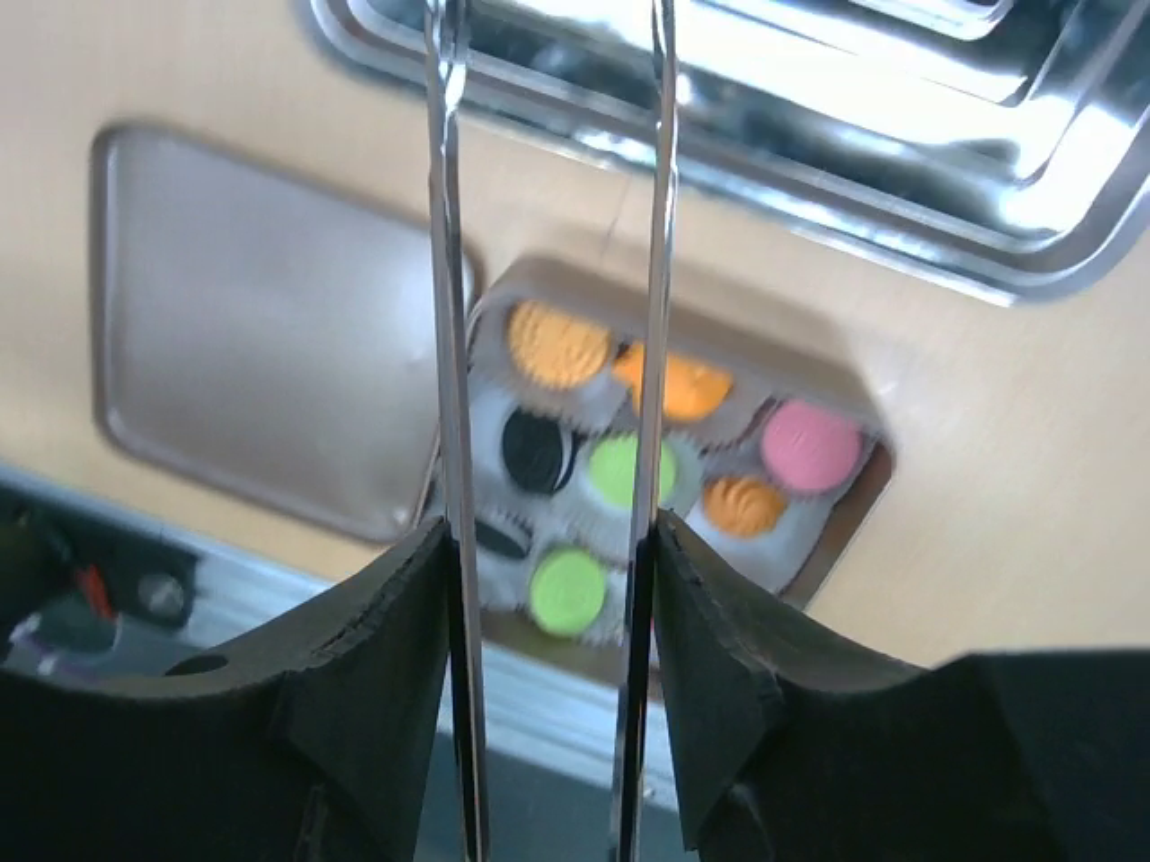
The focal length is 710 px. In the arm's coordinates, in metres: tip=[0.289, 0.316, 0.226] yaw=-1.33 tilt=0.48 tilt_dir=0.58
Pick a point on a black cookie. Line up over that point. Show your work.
Black cookie: at (541, 448)
Going straight down, the gripper lands at: (626, 338)
Offset right in the image ≈ -0.041 m
Offset up in the image ≈ -0.063 m
Image right, in the arm's axes = (cos(yaw), sin(yaw)) = (cos(-1.33), sin(-1.33)) = (0.238, -0.971)
Image up, in the arm's axes = (-sin(yaw), cos(yaw)) = (0.971, 0.238)
Move = offset right · image right + offset up · image up = -0.041 · (0.238, -0.971) + (-0.063) · (0.971, 0.238) = (-0.071, 0.025) m
Target = tip + move = (0.289, 0.316) + (-0.071, 0.025) = (0.218, 0.341) m
Length of the move = √((-0.071)² + 0.025²) = 0.075 m
Lined up before the move (within 0.02 m)? 0.075 ≥ 0.02, so no
